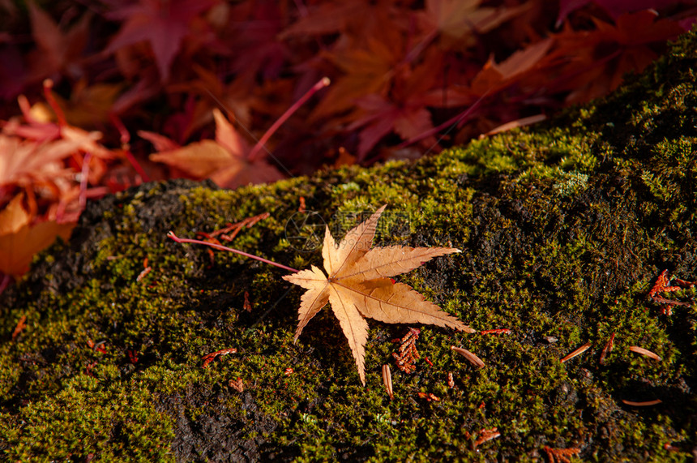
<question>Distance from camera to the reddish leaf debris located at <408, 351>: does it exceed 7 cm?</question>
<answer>yes</answer>
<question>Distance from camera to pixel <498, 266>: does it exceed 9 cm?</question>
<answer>yes</answer>
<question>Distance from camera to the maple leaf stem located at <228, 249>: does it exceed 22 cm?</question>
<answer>no</answer>
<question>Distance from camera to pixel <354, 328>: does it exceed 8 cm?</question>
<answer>yes</answer>
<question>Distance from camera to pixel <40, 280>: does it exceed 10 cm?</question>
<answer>yes</answer>
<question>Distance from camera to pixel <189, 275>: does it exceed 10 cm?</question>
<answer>yes</answer>
